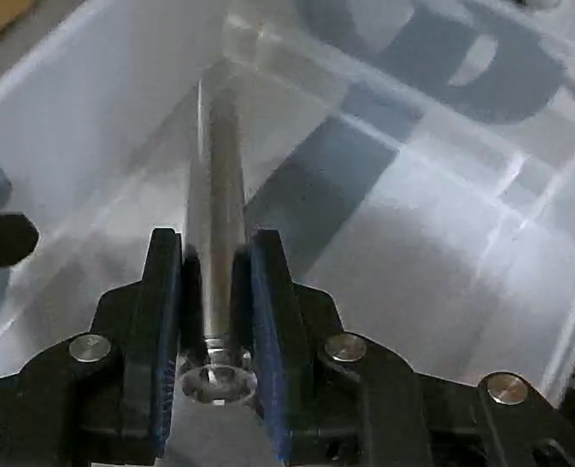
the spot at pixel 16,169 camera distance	146 mm.
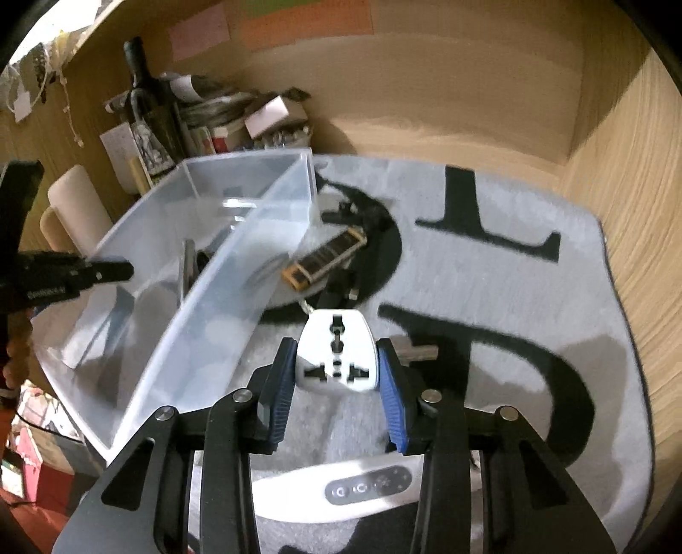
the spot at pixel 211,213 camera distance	290 mm.
